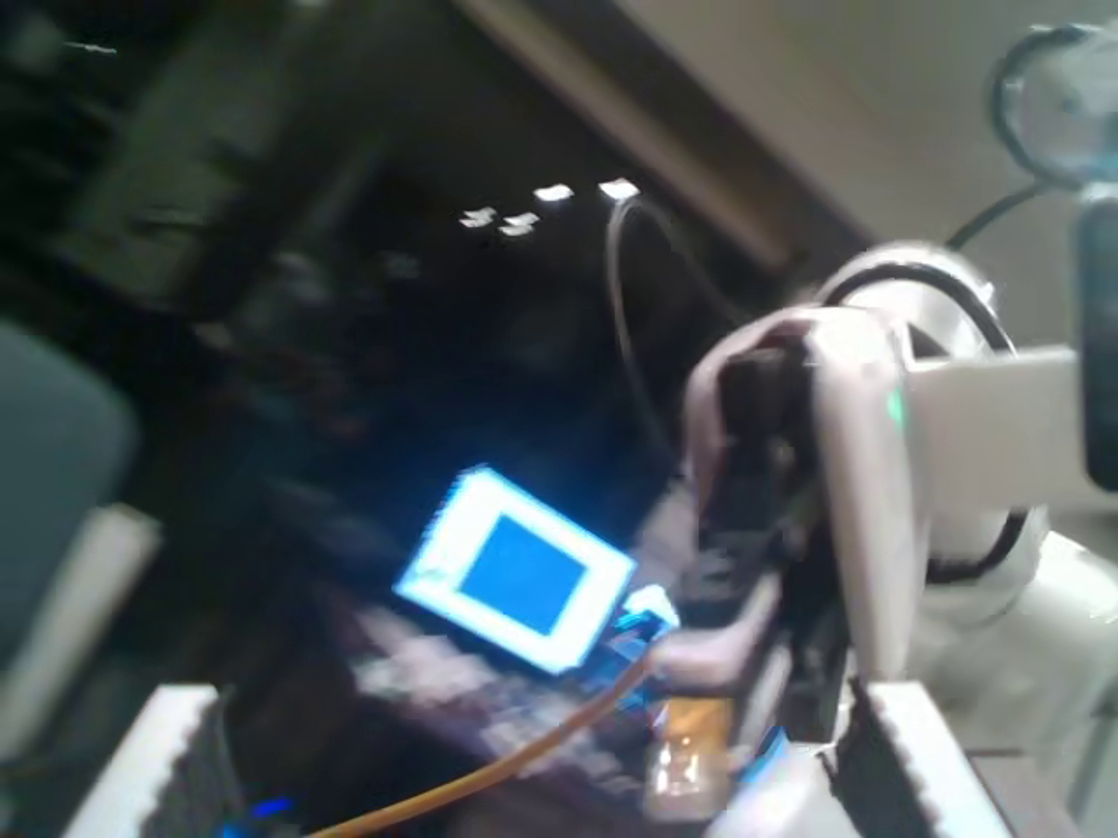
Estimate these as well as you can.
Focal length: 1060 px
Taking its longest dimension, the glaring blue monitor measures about 0.5 metres.
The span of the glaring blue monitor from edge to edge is 0.3 metres.
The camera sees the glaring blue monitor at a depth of 2.5 metres.
